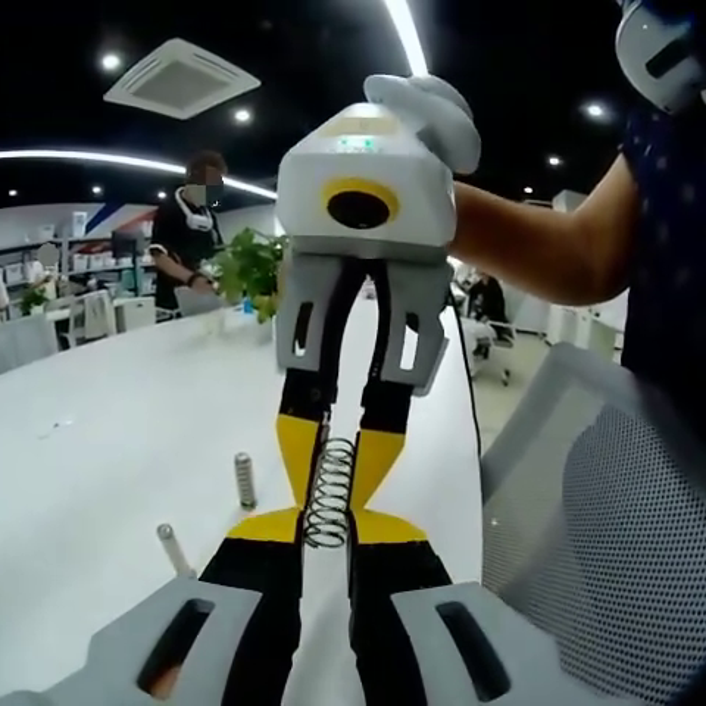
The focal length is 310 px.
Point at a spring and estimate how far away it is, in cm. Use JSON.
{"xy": [327, 514], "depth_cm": 13.3}
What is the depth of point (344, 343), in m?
0.868
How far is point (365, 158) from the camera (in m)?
0.084
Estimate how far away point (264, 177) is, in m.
4.363
